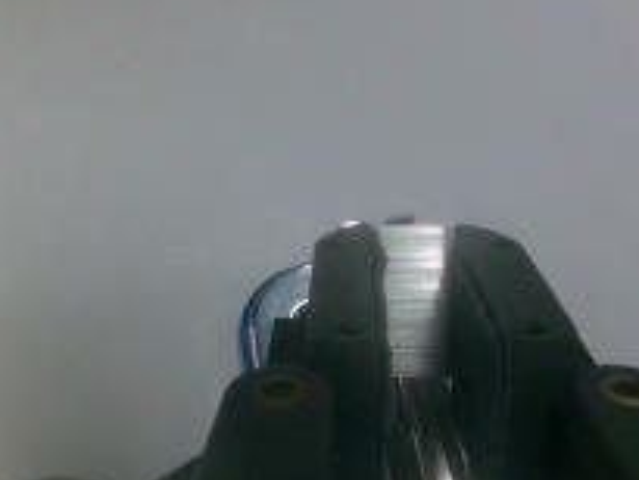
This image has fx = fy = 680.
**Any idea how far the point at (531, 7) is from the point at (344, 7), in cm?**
5.7

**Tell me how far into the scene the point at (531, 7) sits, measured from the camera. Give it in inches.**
8.0

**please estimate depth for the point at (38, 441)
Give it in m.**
0.148

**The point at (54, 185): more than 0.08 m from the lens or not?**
yes

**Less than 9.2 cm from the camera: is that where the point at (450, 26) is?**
no

